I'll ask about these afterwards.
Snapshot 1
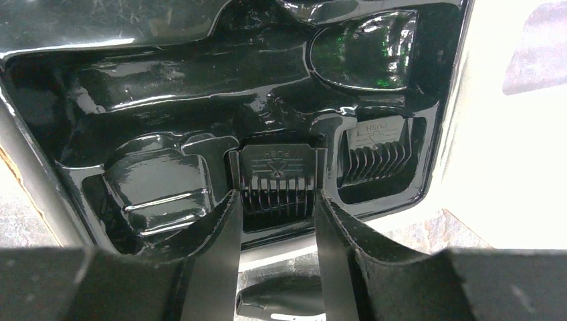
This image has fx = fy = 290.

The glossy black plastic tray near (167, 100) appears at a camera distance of 129 mm.
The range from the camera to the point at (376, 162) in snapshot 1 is 166 mm.
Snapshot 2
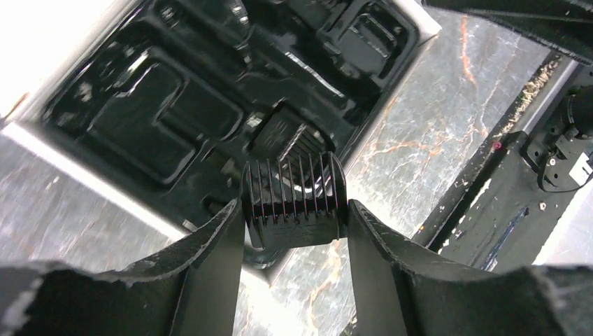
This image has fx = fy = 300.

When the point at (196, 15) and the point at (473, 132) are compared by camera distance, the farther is the point at (473, 132).
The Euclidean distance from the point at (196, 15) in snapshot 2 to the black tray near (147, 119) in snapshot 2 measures 92 mm.
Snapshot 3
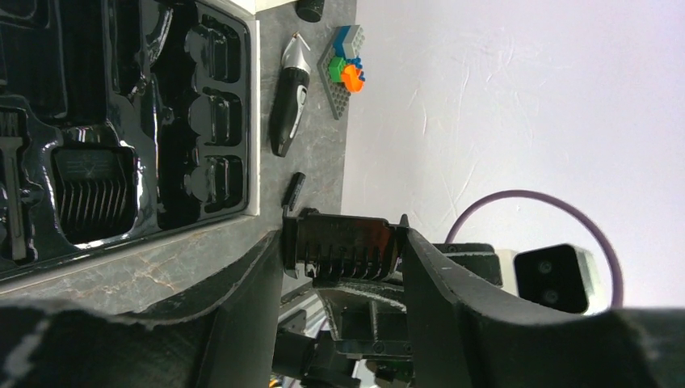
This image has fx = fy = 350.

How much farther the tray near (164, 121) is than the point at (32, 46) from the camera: 87 mm.
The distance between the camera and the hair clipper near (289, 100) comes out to 483 mm.
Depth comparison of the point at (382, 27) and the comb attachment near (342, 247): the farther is the point at (382, 27).
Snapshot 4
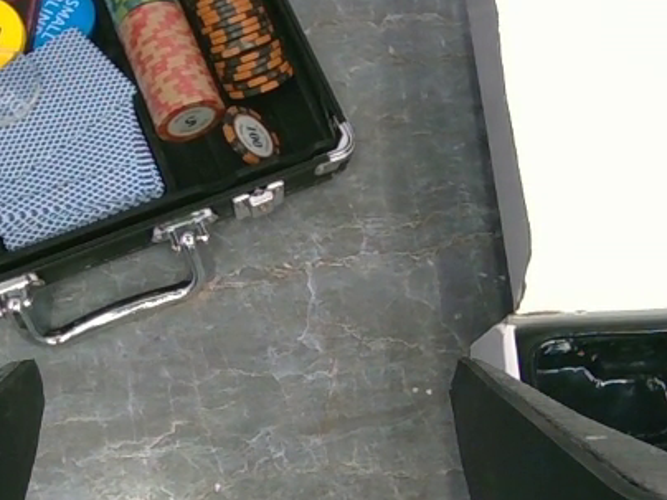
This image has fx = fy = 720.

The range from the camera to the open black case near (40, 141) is 377 mm.
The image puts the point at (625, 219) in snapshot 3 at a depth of 639 mm.
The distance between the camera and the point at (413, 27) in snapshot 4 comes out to 457 mm.
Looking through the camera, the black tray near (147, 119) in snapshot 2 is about 249 mm away.
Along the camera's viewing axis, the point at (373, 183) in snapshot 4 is 420 mm out.
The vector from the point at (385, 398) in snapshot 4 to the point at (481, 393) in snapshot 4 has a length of 250 mm.
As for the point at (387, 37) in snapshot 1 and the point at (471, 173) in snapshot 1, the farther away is the point at (471, 173) in snapshot 1.
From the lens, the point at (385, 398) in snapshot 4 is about 380 mm away.
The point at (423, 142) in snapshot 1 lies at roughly 166 mm from the camera.
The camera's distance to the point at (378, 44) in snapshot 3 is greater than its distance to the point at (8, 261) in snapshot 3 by 600 mm.
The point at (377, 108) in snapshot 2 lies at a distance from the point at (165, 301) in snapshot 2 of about 237 mm.
